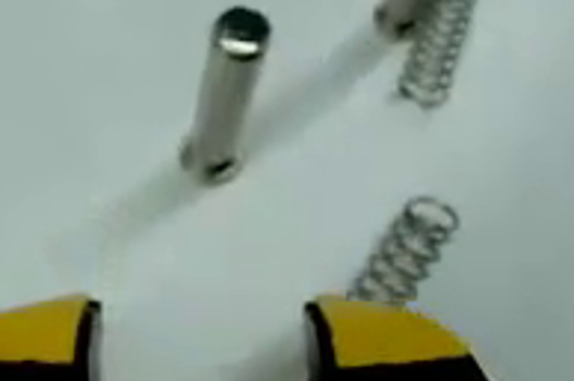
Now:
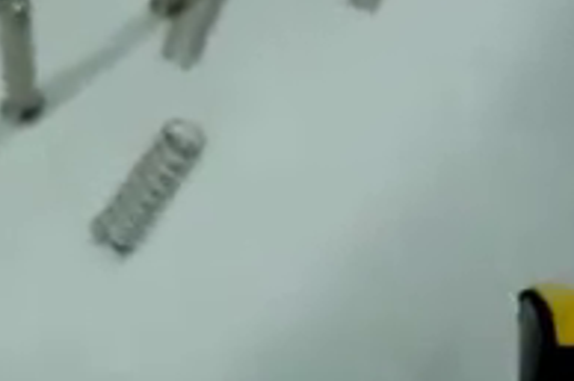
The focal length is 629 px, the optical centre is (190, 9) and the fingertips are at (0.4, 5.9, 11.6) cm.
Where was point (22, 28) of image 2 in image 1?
[239, 70]
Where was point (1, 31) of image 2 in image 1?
[212, 63]
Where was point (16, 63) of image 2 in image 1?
[221, 106]
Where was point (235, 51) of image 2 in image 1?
[485, 86]
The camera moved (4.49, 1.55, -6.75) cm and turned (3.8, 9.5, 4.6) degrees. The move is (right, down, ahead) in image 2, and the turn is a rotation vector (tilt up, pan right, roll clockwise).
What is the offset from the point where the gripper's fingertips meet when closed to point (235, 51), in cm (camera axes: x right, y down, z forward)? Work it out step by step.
In image 1: (485, 86)
Lens distortion: too large to triangulate
Estimated depth ≈ 26.3 cm
Right of the camera = (x − centre x) × depth / focal length = (235 − 190) × 26.3 / 629 = 1.9 cm
Down from the camera = (y − centre y) × depth / focal length = (51 − 9) × 26.3 / 629 = 1.8 cm
From the fingertips = (right, down, depth) − fingertips = (1.9, 1.8, 26.3) − (0.4, 5.9, 11.6) = (1.5, -4.1, 14.7) cm
Would closing now pinch that exact spot? no
